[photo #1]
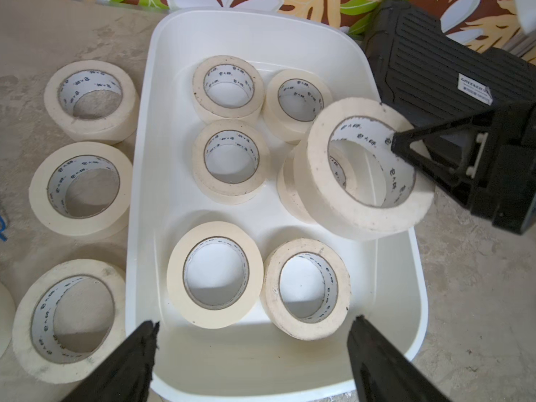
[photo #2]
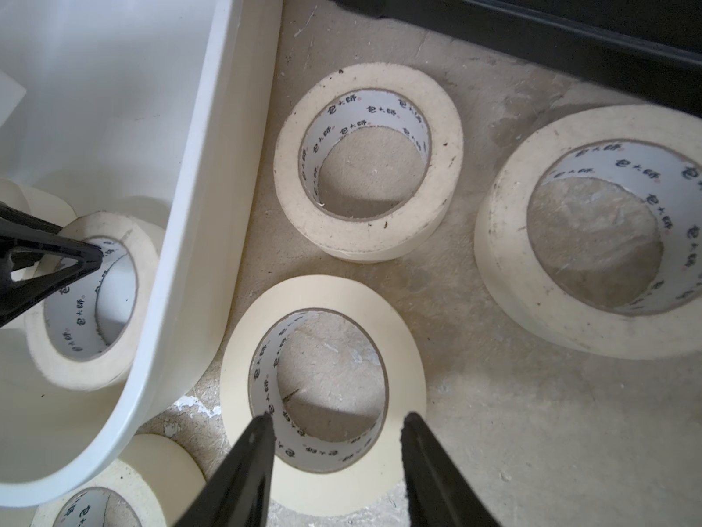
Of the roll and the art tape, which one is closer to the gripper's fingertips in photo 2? the art tape
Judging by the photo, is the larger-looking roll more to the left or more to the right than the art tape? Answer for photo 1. right
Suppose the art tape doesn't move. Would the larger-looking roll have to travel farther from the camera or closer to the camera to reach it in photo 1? farther
